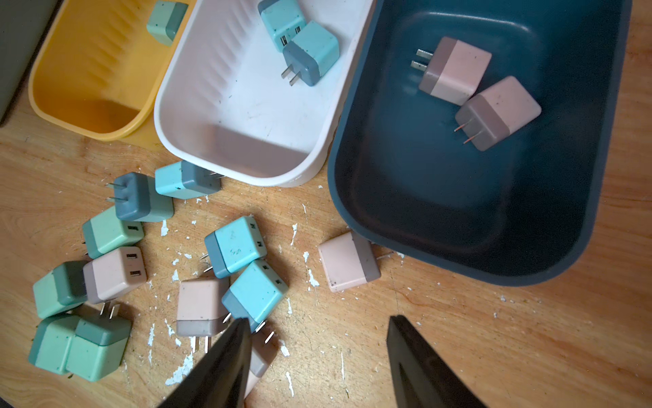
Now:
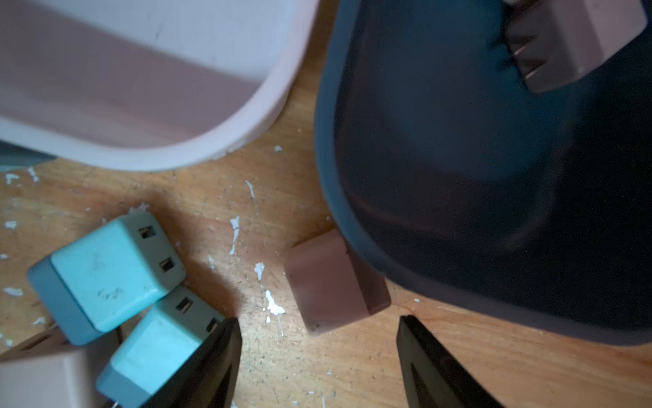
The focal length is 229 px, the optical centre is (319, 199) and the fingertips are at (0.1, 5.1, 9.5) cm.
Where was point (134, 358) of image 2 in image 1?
[240, 287]
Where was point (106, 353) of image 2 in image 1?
[226, 288]
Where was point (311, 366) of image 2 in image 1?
[334, 326]
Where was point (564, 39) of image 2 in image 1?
[480, 121]
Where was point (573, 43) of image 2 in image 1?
[486, 123]
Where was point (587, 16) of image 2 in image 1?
[493, 109]
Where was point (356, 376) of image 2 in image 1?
[365, 341]
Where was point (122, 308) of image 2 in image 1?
[239, 260]
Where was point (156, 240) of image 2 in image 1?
[256, 231]
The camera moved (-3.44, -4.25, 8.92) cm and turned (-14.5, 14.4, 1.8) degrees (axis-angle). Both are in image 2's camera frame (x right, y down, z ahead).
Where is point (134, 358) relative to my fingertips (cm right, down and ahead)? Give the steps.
Same point in image 1: (240, 287)
Lens distortion: small
Corrected for the turn = (240, 287) rotated by (14.5, -14.4, -1.8) degrees = (178, 235)
Disparity in y = 235 - 358 = -123 px
Pixels from centre = 235 - 199 = 36 px
Depth = (focal length · move down - pixels from centre · move ahead) / disparity = (229 · (-4.25) - 36 · 8.92) / (-123) = (-973.25 - 321.12) / (-123) = -1294.37 / (-123) = 10.5 cm
Right of the camera ≈ -8.5 cm
Down from the camera ≈ 6.9 cm
Offset = (right, down, depth) - fingertips = (-8.5, 6.9, 10.5) - (0.1, 5.1, 9.5) = (-8.6, 1.8, 1.0) cm
Between the fingers? no
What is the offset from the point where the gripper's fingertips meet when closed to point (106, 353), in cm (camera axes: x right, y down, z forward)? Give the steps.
Same point in image 1: (226, 288)
Lens distortion: small
Corrected for the turn = (226, 288) rotated by (14.5, -14.4, -1.8) degrees = (162, 238)
Disparity in y = 238 - 353 = -115 px
Pixels from centre = 238 - 199 = 39 px
Depth = (focal length · move down - pixels from centre · move ahead) / disparity = (229 · (-4.25) - 39 · 8.92) / (-115) = (-973.25 - 347.88) / (-115) = -1321.13 / (-115) = 11.5 cm
Right of the camera ≈ -10.7 cm
Down from the camera ≈ 7.2 cm
Offset = (right, down, depth) - fingertips = (-10.7, 7.2, 11.5) - (0.1, 5.1, 9.5) = (-10.8, 2.1, 2.0) cm
Between the fingers? no
